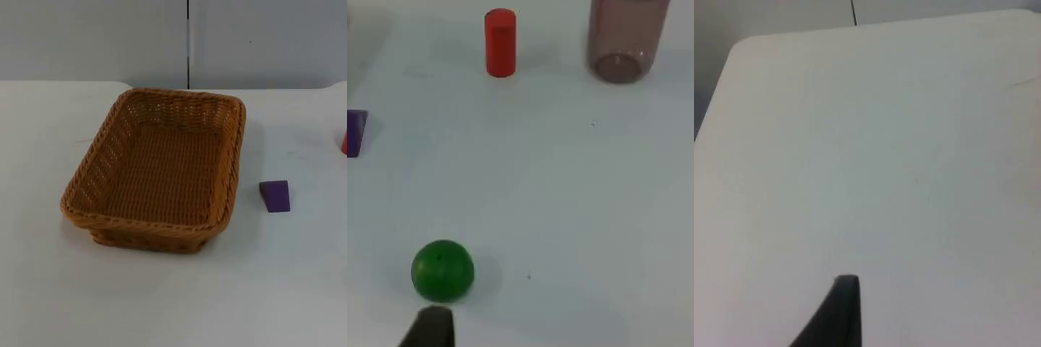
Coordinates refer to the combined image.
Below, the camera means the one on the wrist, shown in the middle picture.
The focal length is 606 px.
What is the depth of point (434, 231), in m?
0.477
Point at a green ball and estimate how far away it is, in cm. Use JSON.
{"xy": [443, 270], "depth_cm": 41.3}
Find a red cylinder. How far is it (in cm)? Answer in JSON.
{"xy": [501, 42], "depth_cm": 55.9}
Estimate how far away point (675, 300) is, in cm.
43.1
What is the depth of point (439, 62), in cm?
60.7
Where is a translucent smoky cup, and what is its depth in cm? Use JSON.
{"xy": [630, 18], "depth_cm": 52.1}
